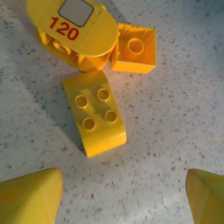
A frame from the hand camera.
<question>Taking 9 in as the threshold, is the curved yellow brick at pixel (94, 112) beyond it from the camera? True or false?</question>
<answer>false</answer>
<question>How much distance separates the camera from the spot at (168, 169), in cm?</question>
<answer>Depth: 15.4 cm.</answer>
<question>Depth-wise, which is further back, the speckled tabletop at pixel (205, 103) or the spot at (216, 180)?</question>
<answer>Looks like the speckled tabletop at pixel (205, 103).</answer>
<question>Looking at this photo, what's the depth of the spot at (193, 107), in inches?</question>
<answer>Somewhere near 6.6 in.</answer>
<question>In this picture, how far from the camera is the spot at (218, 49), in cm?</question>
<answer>I'd say 18.1 cm.</answer>
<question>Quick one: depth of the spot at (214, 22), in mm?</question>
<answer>About 184 mm.</answer>
